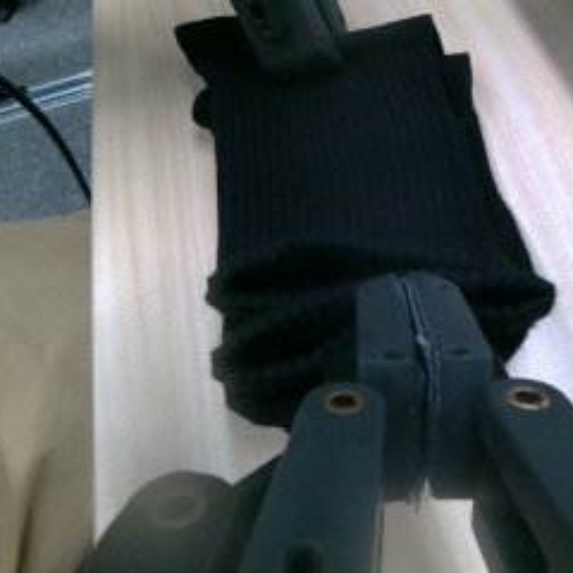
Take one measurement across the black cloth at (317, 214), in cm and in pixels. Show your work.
Actual size ≈ 8.5 cm
Edges: (219, 225), (497, 195)
Size in the image = sqrt((497 - 219)^2 + (225 - 195)^2) = 280 px
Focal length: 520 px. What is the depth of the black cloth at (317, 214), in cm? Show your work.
Distance from the camera = focal length * actual size / size in the image = 520 * 8.5 / 280 = 15.8 cm
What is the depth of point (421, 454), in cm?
7.0
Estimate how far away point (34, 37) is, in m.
1.24
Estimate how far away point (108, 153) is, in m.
0.19
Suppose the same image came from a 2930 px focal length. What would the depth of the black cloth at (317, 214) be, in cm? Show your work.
Distance from the camera = focal length * actual size / size in the image = 2930 * 8.5 / 280 = 88.9 cm
